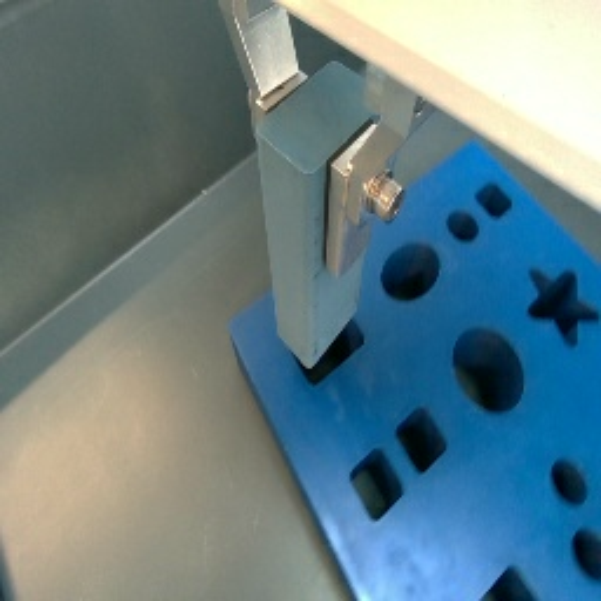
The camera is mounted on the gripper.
**distance from camera to the spot at [562, 120]? Report lengths in inches.**
2.5 inches

**how far between the spot at [433, 214] and the spot at [564, 404]
Report lengths in inches.**
4.8 inches

**camera to the spot at [167, 430] distance pls
Report lengths in inches.**
10.3 inches

**Distance to the spot at [564, 404] exceeds distance to the spot at [562, 88] by how much? Report lengths in inches.**
5.9 inches

**What is the true 3D distance from the spot at [562, 120] to the spot at [167, 430]? Report lengths in inches.**
10.1 inches

**camera to the spot at [17, 534] distance pls
Report lengths in inches.**
9.3 inches

**Determine whether the spot at [36, 271] is positioned at a distance of less than 7 inches from the camera.**
No

**Is the spot at [433, 214] less than 6.7 inches from the camera?**
No

